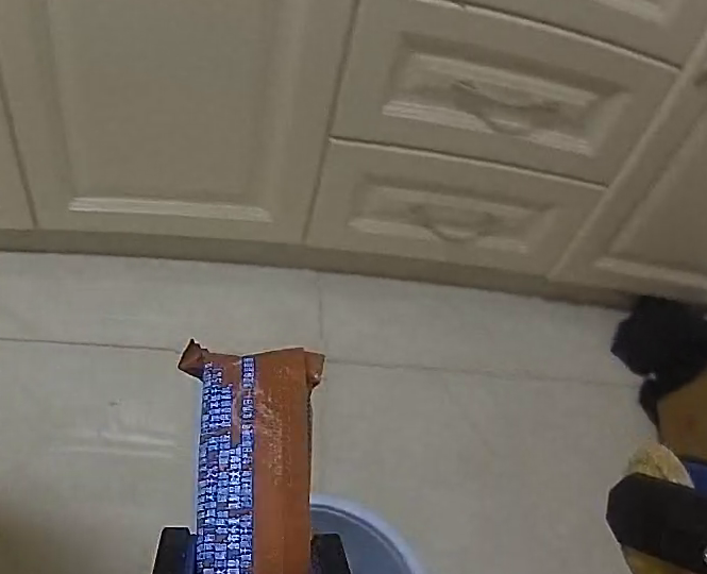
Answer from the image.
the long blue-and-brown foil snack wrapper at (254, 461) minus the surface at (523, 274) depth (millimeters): -932
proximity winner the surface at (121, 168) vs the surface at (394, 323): surface at (121, 168)
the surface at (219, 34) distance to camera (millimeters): 667
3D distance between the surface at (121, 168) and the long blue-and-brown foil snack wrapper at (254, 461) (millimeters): 780
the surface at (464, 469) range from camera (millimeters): 915
